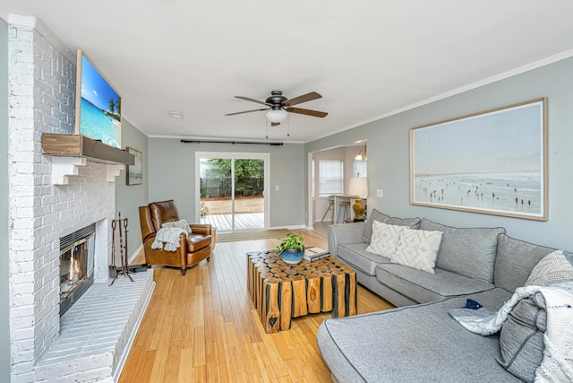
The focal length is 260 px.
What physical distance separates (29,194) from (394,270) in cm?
298

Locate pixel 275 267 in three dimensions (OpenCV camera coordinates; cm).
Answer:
(-12, 79, 267)

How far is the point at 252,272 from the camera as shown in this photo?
285 cm

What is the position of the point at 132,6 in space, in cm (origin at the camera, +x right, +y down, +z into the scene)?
(-89, -106, 149)

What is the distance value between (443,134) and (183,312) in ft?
11.6

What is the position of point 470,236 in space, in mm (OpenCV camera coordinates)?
(1790, 435, 2512)

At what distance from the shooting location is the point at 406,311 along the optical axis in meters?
1.79

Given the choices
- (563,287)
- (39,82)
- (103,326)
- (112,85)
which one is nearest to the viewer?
(563,287)

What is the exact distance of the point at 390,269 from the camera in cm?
266

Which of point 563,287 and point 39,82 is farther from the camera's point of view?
point 39,82

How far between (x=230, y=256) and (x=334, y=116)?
9.79ft

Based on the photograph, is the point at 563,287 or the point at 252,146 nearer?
the point at 563,287

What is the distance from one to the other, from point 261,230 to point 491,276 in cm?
509

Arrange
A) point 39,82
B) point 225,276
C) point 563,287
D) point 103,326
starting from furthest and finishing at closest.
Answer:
point 225,276 → point 103,326 → point 39,82 → point 563,287

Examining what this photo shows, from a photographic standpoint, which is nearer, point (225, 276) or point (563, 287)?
point (563, 287)

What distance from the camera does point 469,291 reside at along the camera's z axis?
7.03 ft

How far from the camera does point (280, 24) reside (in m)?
1.67

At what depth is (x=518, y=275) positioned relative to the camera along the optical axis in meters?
2.06

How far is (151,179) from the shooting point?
5922 millimetres

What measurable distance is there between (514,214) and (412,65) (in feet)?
5.54

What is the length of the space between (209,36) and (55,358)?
2.35 m

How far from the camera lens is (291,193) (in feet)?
23.1

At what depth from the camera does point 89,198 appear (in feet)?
7.90
